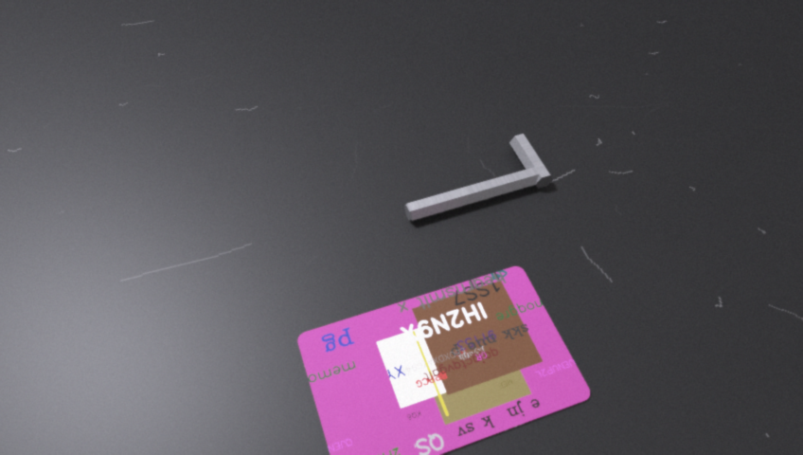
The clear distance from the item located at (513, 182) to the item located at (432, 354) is 3 cm.
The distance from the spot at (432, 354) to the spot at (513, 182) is 8 cm.
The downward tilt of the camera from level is 55°.
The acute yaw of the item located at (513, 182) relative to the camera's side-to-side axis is 20°.
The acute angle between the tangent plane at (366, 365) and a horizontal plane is 0°.
